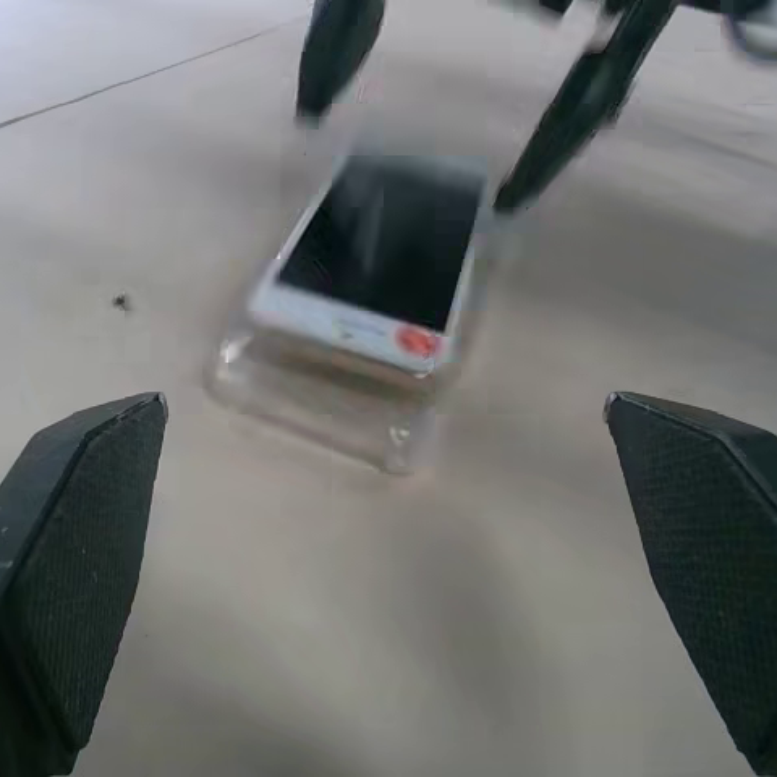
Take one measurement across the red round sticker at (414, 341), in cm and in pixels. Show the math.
True size ≈ 1.1 cm
Endpoints: (397, 334), (436, 350)
Size in pixels = √((436 - 397)² + (350 - 334)²) = 42 px
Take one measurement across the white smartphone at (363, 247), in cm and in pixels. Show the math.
True size ≈ 5.7 cm
Endpoints: (297, 226), (468, 282)
Size in pixels = √((468 - 297)² + (282 - 226)²) = 180 px
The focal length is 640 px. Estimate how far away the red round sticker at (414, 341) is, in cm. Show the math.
Depth = focal length × true size / size in pixels = 640 × 1.1 / 42 = 16.8 cm
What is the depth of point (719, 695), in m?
0.072
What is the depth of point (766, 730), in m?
0.065
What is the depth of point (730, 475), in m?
0.070
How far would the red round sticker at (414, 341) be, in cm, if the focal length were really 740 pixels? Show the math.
Depth = focal length × true size / size in pixels = 740 × 1.1 / 42 = 19.4 cm
